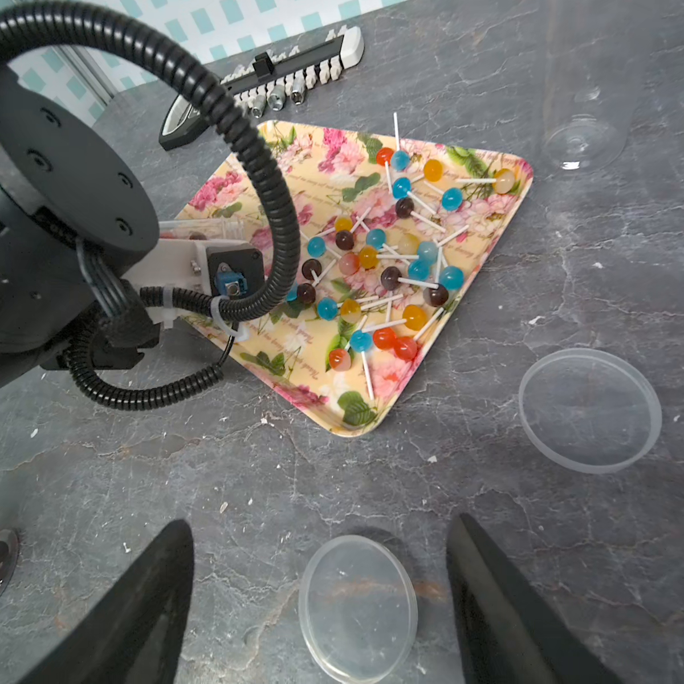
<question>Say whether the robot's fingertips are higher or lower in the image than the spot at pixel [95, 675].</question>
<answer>higher</answer>
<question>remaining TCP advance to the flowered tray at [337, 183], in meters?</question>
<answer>0.293</answer>
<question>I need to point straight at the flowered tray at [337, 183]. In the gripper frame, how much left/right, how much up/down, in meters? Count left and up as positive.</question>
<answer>[-0.016, 0.046]</answer>
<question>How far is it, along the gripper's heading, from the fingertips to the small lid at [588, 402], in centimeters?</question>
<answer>9.3</answer>
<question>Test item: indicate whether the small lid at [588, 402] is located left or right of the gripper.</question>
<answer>right</answer>
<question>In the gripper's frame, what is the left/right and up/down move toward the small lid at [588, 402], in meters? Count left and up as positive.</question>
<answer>[-0.134, -0.026]</answer>
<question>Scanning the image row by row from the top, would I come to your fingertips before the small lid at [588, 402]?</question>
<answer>no</answer>
